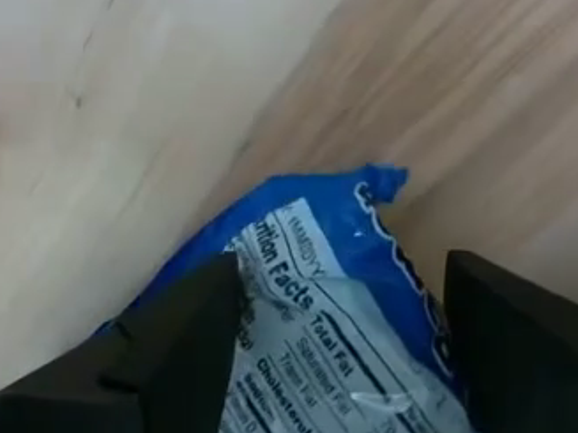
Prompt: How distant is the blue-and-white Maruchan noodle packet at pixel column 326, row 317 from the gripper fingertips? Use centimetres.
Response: 1.6

